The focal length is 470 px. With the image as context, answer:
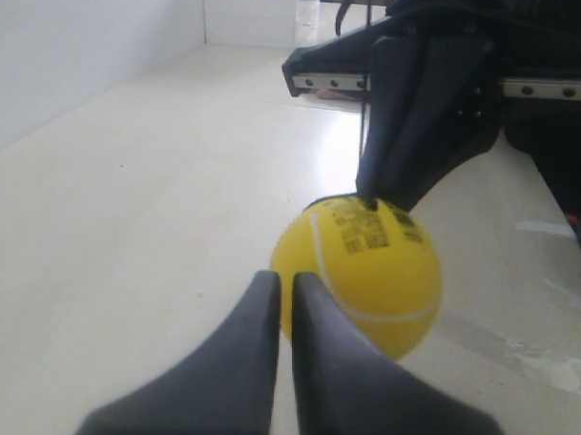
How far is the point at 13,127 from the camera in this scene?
0.629 metres

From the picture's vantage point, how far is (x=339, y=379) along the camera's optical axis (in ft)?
0.228

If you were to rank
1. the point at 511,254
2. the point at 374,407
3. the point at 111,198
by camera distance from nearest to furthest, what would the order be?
the point at 374,407, the point at 511,254, the point at 111,198

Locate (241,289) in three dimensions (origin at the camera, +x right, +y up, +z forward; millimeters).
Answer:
(-41, -61, 404)

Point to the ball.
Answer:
(371, 276)

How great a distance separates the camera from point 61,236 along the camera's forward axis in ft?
1.511

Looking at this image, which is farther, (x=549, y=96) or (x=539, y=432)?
(x=539, y=432)

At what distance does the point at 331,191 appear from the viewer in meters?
0.552

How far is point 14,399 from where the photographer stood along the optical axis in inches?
12.24

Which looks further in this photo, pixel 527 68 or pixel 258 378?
pixel 527 68

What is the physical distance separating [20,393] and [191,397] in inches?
12.35

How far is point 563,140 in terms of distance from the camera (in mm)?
606

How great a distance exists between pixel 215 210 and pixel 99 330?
0.604ft

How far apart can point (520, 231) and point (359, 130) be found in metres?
0.295

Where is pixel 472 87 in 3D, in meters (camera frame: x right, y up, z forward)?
(0.074, 0.053, 0.190)

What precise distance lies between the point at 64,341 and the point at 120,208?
184mm

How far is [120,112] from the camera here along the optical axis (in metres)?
0.746

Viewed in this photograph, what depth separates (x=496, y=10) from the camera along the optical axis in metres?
0.188
